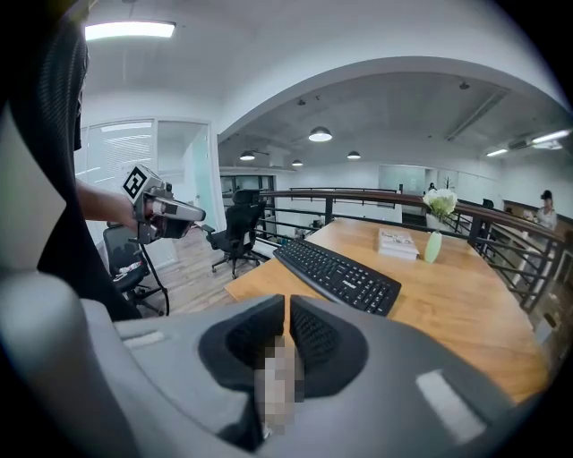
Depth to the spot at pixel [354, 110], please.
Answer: ~298 cm
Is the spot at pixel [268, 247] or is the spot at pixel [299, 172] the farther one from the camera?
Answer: The spot at pixel [299, 172]
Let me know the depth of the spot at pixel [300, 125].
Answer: ~415 cm
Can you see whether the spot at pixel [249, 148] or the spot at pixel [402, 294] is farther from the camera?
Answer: The spot at pixel [249, 148]
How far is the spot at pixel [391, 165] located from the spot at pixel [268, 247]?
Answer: ~604 cm
